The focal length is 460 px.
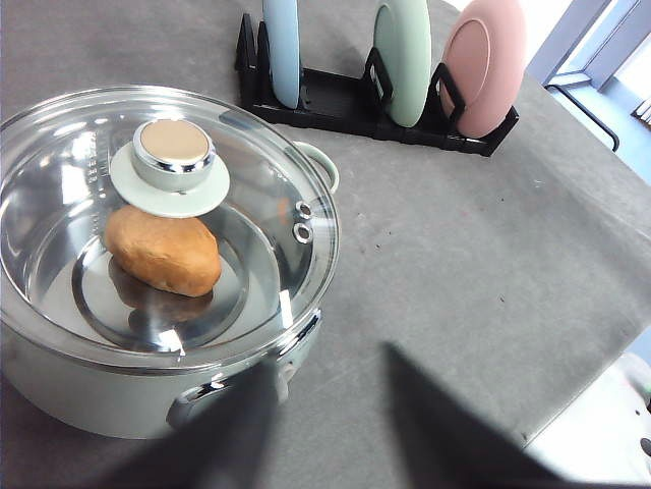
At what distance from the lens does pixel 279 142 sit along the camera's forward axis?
1.310 feet

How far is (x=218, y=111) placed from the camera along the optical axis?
0.39m

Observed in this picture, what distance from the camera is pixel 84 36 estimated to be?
2.014 ft

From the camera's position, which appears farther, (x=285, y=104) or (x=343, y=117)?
(x=343, y=117)

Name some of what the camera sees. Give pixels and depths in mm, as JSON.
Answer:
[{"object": "steamer", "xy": [154, 336], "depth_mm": 372}, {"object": "potato", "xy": [163, 249], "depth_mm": 337}]

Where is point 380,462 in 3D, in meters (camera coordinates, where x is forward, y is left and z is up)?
(0.400, -0.036, -0.188)

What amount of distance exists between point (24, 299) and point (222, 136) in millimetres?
200

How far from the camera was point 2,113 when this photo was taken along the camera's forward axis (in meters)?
0.49

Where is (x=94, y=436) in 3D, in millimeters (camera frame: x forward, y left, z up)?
(340, 179, -141)

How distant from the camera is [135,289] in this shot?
0.39 metres

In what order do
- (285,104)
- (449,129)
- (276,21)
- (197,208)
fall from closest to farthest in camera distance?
(197,208) → (276,21) → (285,104) → (449,129)

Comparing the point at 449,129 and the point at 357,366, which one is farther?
the point at 449,129

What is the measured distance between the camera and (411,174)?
2.173ft

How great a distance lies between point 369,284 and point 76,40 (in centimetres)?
49.6

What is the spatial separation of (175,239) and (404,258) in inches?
11.58

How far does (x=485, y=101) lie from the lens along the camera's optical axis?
2.101ft

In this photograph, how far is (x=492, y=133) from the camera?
2.357 ft

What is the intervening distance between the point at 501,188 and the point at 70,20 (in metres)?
0.66
